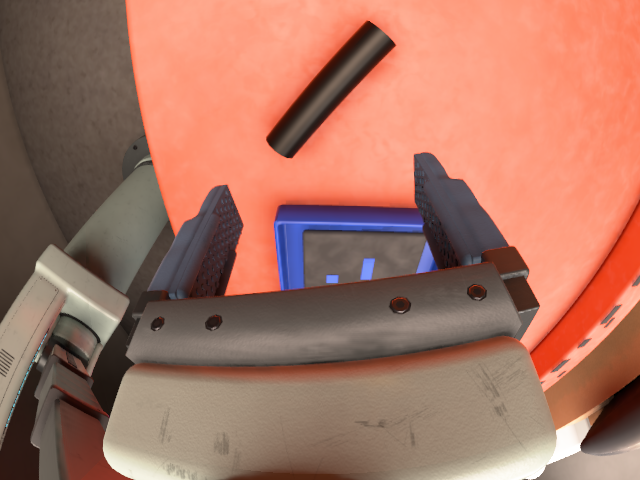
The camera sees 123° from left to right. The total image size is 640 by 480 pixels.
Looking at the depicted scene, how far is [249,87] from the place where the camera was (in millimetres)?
391

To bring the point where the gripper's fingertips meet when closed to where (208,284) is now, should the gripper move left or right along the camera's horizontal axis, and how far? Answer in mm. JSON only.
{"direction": "left", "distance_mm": 47}

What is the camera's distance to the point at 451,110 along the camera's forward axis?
1.328ft

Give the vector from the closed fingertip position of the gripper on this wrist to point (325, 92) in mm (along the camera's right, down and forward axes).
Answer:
(6, -164, 200)

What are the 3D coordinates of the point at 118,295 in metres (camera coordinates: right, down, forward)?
(-0.531, 0.146, 0.652)

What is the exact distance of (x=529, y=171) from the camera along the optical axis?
462 millimetres

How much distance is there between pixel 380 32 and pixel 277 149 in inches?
8.35

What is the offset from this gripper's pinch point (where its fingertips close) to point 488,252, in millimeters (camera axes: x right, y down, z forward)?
(48, 29, -74)

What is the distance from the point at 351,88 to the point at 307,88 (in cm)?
5.8

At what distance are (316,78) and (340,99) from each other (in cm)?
4.3

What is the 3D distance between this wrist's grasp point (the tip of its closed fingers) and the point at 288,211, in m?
0.36

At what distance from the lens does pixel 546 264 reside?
62.2cm

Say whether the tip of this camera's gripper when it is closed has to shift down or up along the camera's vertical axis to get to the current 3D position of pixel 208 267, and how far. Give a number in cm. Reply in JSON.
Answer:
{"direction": "down", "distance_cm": 3.7}

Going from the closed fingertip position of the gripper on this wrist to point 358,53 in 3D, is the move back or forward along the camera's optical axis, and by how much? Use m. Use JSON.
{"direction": "forward", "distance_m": 0.166}

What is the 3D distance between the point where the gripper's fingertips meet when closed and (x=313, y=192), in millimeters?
362

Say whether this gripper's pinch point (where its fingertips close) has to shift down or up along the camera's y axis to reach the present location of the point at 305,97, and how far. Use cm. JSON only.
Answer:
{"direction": "up", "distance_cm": 16.3}

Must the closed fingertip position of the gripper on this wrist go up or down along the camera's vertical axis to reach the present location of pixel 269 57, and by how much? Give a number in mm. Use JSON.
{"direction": "up", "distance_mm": 232}

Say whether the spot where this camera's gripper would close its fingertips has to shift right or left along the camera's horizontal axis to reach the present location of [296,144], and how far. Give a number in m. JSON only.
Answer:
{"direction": "left", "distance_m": 0.034}

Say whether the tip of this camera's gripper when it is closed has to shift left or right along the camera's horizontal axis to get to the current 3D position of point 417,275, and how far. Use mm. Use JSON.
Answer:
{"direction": "right", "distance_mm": 21}

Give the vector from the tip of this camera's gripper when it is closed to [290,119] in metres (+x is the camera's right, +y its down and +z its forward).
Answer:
(-0.041, -0.138, 0.229)
